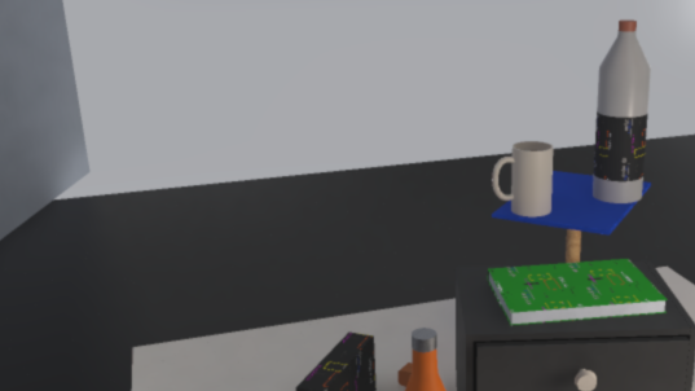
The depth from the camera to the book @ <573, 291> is 1.115 m.
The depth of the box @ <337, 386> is 1.181 m.
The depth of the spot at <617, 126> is 1.423 m.
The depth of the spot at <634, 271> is 1.168 m.
